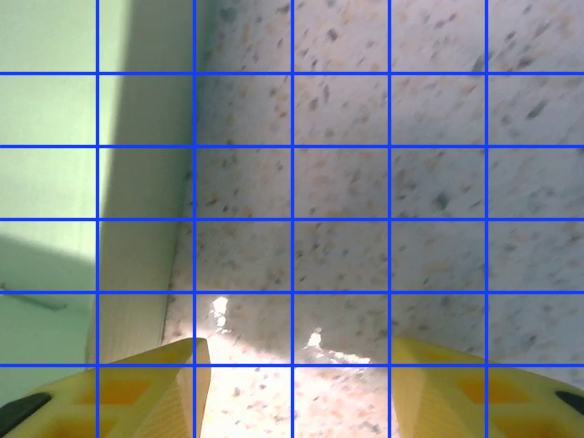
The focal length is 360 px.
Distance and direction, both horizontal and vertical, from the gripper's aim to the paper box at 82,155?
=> 7 cm to the left / 4 cm up
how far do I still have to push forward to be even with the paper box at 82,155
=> 4 cm
